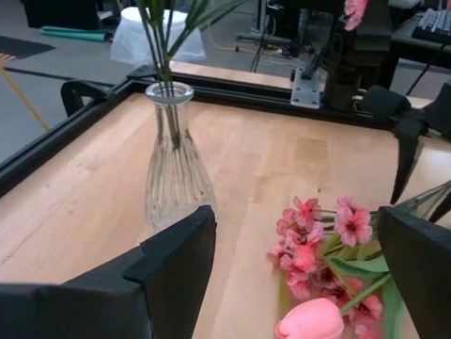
**How much further along its pointing direction must the tool tip go to reach the level of the pink bud?**
6.7 centimeters from the fingertips.

**so is the pink bud left of the tool tip or what**
no

**My camera shows the pink bud; should I move up or down in this frame to point straight at it?**
I'd say down.

